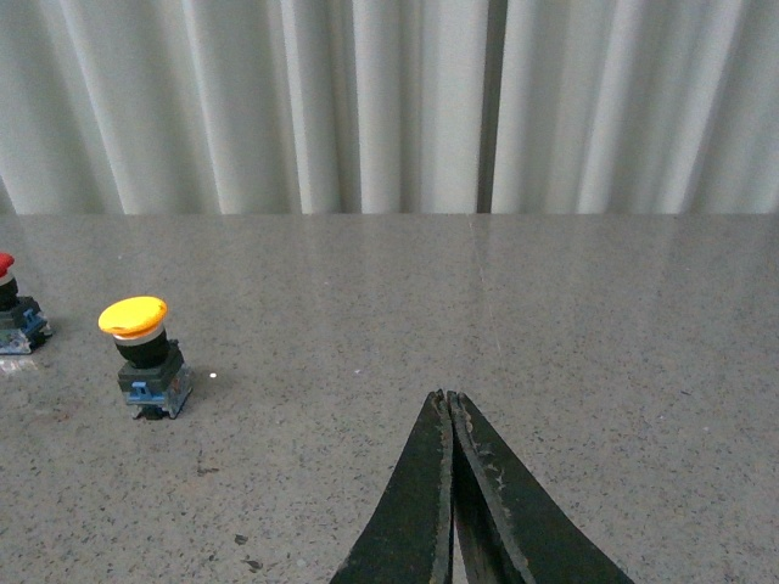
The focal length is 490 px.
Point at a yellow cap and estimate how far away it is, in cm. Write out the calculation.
Pixel: (134, 316)
Edges: (100, 317), (163, 317)
Size in pixels = 163 - 100 = 63 px
True size ≈ 3.7 cm
Depth = focal length × true size / size in pixels = 490 × 3.7 / 63 = 28.8 cm
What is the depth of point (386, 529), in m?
0.063
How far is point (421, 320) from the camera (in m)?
0.429
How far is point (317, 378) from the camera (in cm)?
36.2
